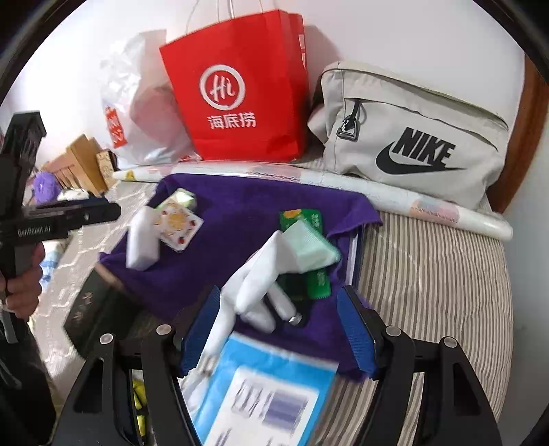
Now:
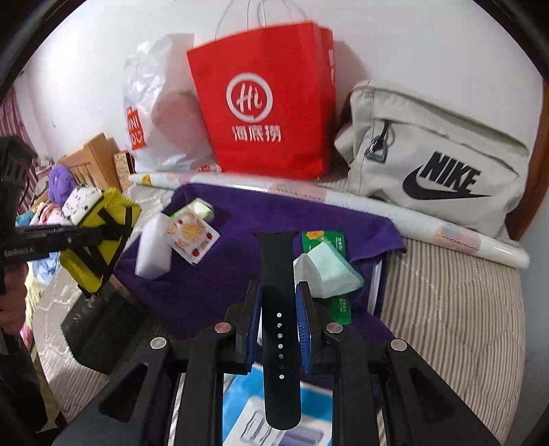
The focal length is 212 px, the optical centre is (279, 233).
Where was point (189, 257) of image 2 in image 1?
[175, 245]
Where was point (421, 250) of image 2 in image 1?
[398, 223]
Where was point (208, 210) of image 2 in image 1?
[190, 198]
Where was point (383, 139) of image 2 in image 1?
[355, 117]
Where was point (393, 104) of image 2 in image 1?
[363, 83]
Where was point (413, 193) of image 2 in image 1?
[387, 169]
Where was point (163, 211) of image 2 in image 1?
[148, 204]
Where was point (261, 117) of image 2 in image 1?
[235, 105]
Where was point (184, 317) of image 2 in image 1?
[175, 302]
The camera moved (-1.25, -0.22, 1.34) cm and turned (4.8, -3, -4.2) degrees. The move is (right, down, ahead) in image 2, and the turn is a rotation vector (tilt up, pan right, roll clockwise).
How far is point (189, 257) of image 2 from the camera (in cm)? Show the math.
In image 1: (175, 245)
Lens distortion: too large to triangulate
Depth by eye ≈ 26.2 cm
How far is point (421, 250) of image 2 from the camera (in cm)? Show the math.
In image 1: (398, 223)
Lens distortion: too large to triangulate
Depth by eye ≈ 24.4 cm
